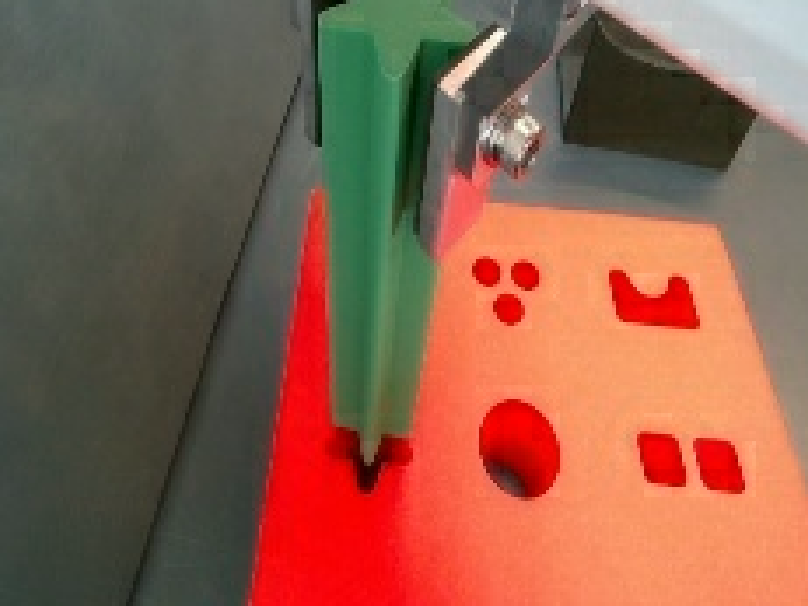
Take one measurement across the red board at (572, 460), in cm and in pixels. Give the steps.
Actual size ≈ 22.6 cm
Edges: (274, 460), (792, 460)
Size in pixels = 792 - 274 = 518 px
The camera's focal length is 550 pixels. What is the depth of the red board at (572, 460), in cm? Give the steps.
Depth = focal length * actual size / size in pixels = 550 * 22.6 / 518 = 24.0 cm
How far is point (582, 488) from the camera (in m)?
0.23
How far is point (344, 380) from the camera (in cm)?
18.5
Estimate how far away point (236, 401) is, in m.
0.31
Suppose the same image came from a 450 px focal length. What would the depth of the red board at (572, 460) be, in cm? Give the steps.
Depth = focal length * actual size / size in pixels = 450 * 22.6 / 518 = 19.6 cm
